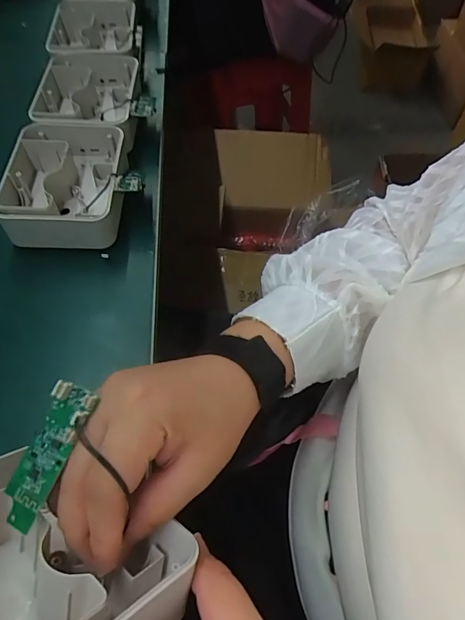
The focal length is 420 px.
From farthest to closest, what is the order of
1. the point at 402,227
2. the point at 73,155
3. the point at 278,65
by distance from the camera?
the point at 278,65 > the point at 73,155 > the point at 402,227

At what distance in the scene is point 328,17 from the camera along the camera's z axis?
0.94m

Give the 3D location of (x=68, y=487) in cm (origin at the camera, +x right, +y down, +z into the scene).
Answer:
(-8.0, 8.6, 20.2)

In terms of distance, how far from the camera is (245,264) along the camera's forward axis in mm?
737

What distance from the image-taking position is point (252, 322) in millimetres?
287

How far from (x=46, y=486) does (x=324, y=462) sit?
0.762 ft

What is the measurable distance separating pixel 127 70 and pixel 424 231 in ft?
1.27

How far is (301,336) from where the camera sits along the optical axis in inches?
10.79

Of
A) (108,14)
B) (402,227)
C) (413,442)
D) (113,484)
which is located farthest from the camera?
(108,14)

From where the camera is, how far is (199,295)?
778mm

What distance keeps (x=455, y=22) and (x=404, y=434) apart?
1903 millimetres

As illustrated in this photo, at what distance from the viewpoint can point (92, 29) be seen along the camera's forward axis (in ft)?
1.75

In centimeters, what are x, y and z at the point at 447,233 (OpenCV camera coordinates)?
(11.9, -4.2, 23.0)

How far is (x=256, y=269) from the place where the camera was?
2.432 feet

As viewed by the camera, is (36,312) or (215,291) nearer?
(36,312)

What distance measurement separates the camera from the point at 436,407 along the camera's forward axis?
0.20 m

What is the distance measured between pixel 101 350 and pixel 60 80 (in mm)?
338

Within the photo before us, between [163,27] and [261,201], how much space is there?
498mm

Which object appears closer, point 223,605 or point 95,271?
point 223,605

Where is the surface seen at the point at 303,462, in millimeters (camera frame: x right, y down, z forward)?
(62, 133, 363)

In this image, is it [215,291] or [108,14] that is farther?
[215,291]

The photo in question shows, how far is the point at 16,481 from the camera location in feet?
0.67

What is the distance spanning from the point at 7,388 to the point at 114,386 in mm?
151
